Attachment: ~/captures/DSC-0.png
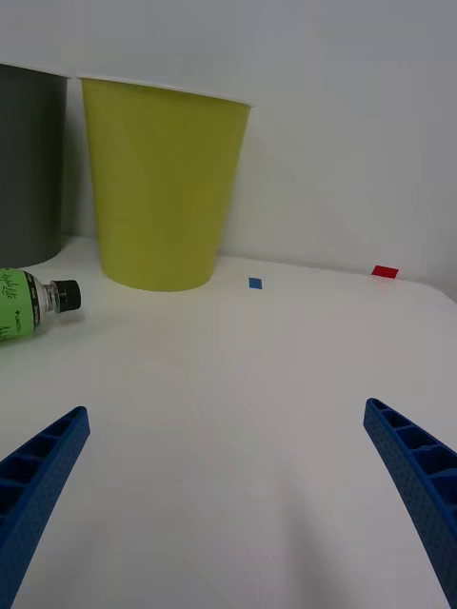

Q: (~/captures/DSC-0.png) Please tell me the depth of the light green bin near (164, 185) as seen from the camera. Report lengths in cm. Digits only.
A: 40.9
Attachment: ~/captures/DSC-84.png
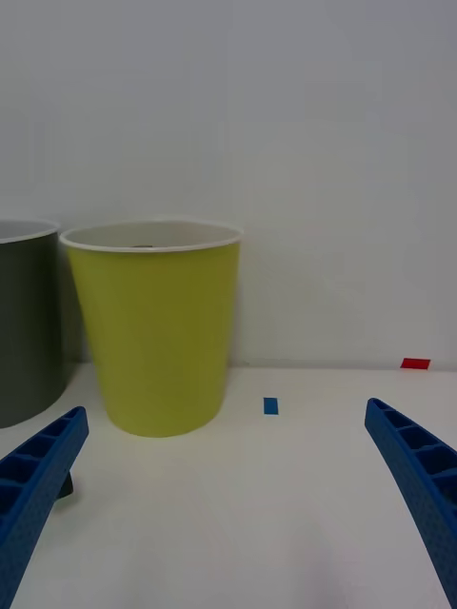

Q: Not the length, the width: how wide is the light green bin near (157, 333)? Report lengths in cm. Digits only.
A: 16.6
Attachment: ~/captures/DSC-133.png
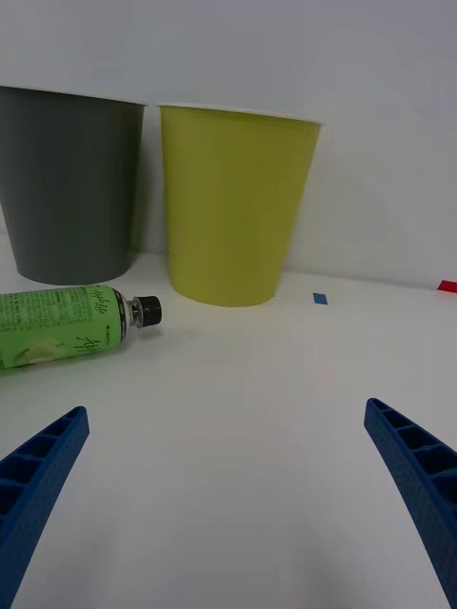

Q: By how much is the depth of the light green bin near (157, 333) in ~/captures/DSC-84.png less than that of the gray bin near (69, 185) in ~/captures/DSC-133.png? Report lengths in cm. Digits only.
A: 6.0
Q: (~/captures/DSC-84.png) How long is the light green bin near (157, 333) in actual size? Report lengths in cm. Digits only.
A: 27.5
